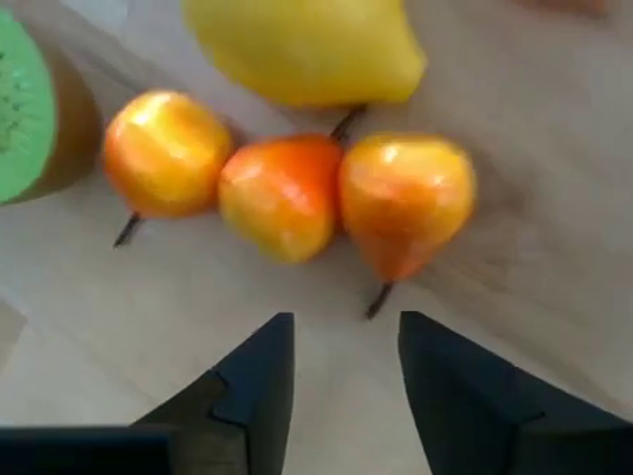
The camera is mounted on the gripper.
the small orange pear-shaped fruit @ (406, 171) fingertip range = 3.9 cm
